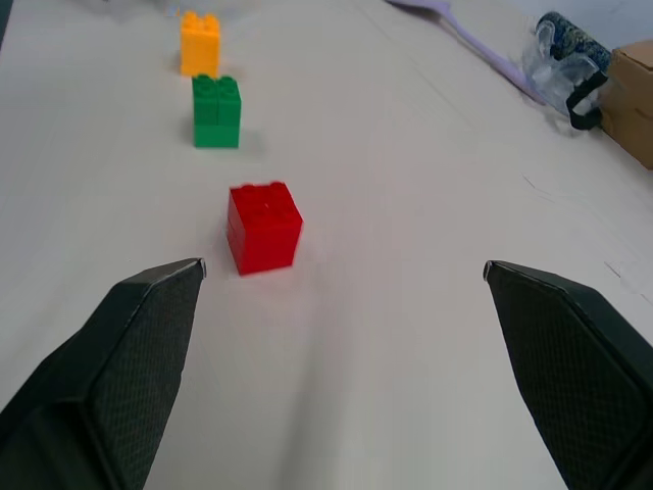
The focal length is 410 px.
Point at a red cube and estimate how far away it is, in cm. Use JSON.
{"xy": [263, 230], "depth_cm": 19.8}
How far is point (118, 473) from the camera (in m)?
0.06
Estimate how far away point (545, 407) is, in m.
0.07
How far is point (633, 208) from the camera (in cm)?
35.2
